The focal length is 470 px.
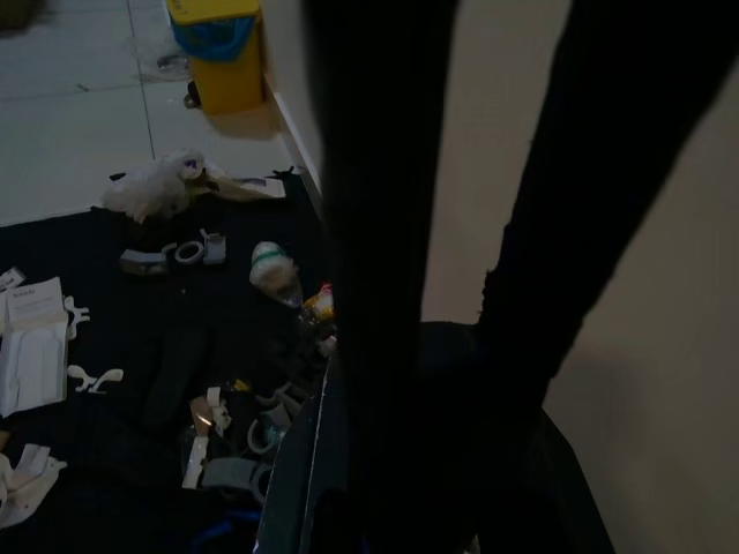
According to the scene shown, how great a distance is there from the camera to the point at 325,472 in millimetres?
67

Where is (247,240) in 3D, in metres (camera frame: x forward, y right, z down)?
(0.584, -0.150, -0.037)

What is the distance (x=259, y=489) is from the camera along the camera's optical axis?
39.6 cm

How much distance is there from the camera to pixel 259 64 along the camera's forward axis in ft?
2.429

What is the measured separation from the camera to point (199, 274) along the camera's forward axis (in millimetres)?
547

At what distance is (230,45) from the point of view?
0.695m

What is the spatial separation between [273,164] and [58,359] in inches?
14.72

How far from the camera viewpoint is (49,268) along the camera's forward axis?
0.540 metres

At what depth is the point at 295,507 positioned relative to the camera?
0.063 meters

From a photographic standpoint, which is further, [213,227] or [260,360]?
[213,227]

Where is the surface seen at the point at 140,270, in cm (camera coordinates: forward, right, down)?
(53.8, -26.1, 0.0)

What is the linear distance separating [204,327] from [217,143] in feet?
1.110

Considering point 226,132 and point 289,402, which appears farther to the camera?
point 226,132

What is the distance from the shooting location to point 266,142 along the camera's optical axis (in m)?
0.727

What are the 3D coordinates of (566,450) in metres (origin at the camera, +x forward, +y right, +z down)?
(0.072, 0.030, 0.027)

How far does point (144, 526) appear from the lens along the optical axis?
390mm

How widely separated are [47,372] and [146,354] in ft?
0.290

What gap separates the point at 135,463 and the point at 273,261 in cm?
23.2

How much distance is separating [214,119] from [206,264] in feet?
1.027

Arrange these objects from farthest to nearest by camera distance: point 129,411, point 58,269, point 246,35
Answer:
point 246,35
point 58,269
point 129,411

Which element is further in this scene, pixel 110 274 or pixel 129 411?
pixel 110 274

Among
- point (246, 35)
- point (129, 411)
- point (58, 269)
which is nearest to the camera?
point (129, 411)

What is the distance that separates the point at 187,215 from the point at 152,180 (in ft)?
0.219
